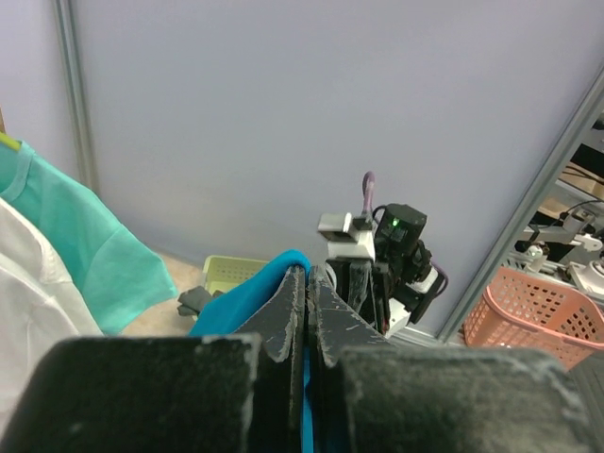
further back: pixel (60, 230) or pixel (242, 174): pixel (242, 174)
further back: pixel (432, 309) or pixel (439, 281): pixel (432, 309)
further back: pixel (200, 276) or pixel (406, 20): pixel (200, 276)
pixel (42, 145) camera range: 85.6 centimetres
